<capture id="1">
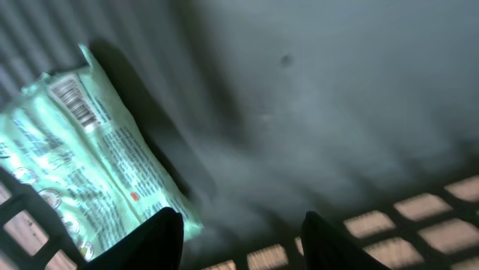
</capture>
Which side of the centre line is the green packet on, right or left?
left

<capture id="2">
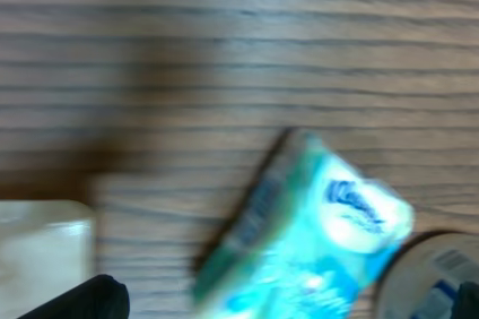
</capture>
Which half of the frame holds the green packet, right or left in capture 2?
right

